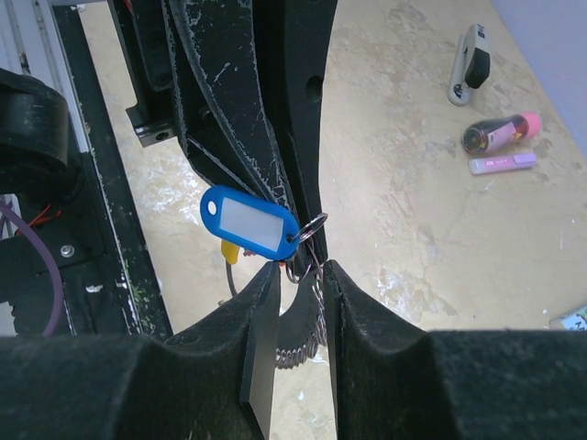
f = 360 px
deeper object, point (x=19, y=195) vs point (x=253, y=302) - point (x=19, y=195)
depth to point (x=511, y=213) - 21.4 inches
spatial distance point (x=253, y=302) to point (x=201, y=171) - 3.9 inches
lens-to-point (x=408, y=45) distance - 23.8 inches
